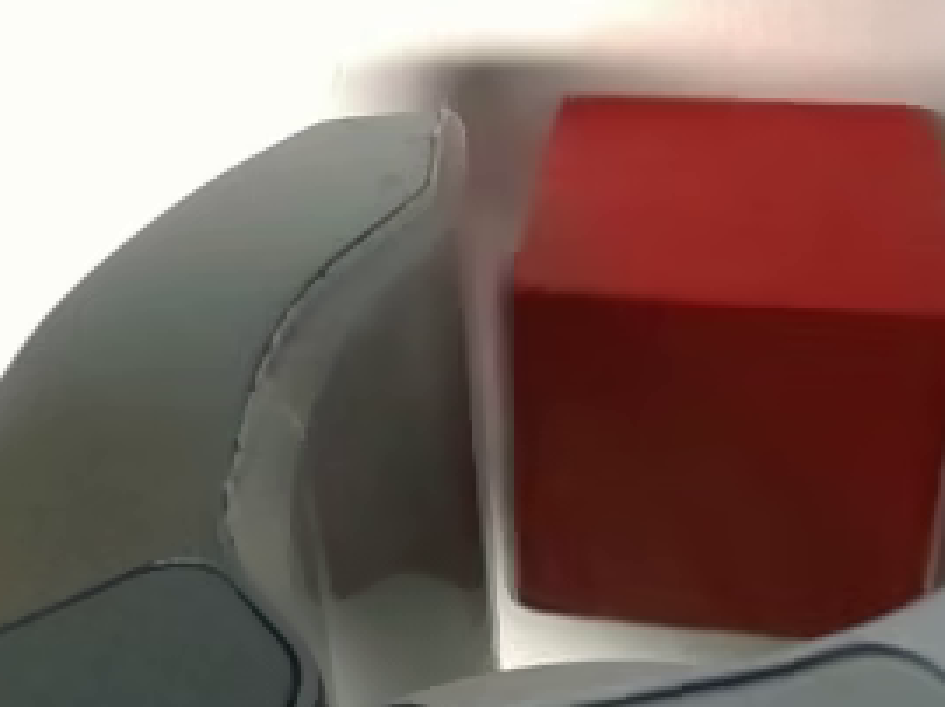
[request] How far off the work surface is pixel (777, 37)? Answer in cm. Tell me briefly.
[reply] Its height is 0.0 cm.
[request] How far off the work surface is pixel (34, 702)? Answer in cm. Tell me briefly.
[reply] Its height is 9.8 cm.
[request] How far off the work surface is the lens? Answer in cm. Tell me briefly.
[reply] The camera is at 13.8 cm.
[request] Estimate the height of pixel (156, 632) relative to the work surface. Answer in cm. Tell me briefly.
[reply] It's 9.3 cm up.
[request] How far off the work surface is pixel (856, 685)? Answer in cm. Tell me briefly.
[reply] Its height is 9.5 cm.
